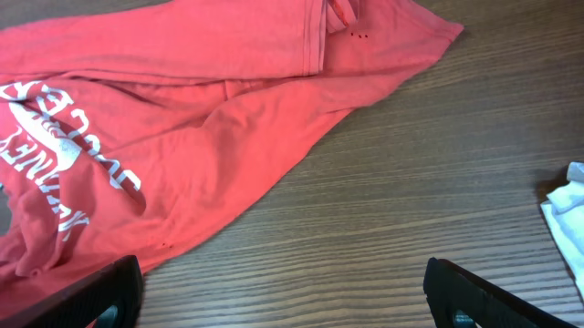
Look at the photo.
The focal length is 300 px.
I need the image direction: is the white garment at (562, 209) up or down from the red cloth at (173, 98) in this shot? Answer: down
Using the red cloth at (173, 98) as the anchor, say whether the white garment at (562, 209) is right or left of it in the image. Answer: right
Would a 300 millimetres advance along the gripper axis move the fingertips beyond the level of the white garment at (562, 209)? Answer: Yes
